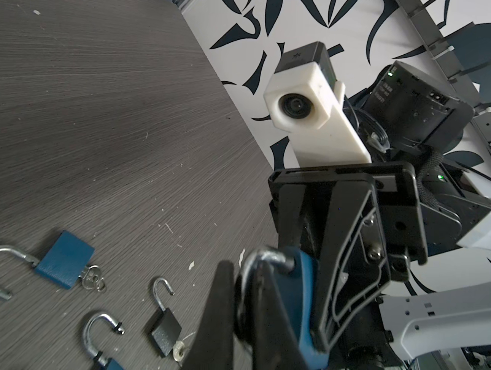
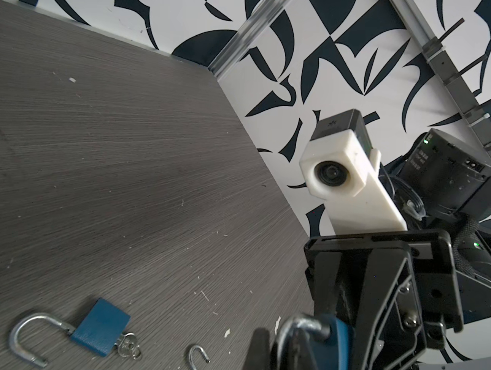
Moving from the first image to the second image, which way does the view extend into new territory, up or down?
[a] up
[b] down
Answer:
[a]
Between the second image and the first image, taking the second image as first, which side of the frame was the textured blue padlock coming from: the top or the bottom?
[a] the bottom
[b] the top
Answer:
[a]
